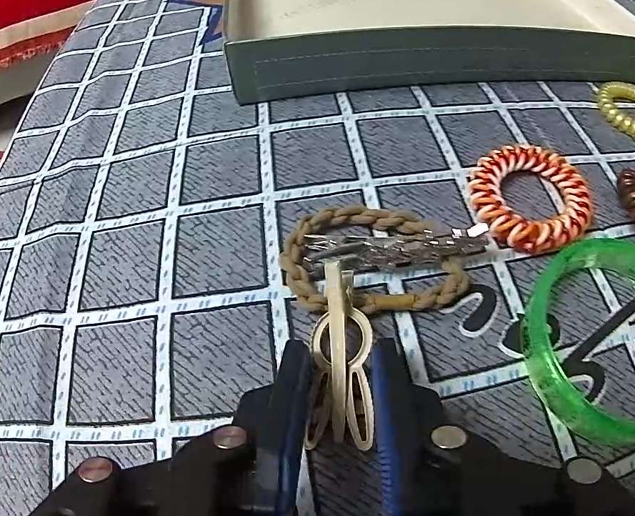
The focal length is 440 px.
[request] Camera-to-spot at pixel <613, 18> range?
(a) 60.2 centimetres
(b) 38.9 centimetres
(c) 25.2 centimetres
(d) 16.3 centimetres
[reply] c
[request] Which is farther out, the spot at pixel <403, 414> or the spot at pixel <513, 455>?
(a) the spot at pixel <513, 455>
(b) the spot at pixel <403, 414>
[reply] a
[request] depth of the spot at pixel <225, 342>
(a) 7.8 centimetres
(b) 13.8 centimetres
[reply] b
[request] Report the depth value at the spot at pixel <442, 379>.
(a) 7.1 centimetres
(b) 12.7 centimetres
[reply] b
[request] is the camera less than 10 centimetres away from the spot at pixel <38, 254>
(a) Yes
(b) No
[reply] b
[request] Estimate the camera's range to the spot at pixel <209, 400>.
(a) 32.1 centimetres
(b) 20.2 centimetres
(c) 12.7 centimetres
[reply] c
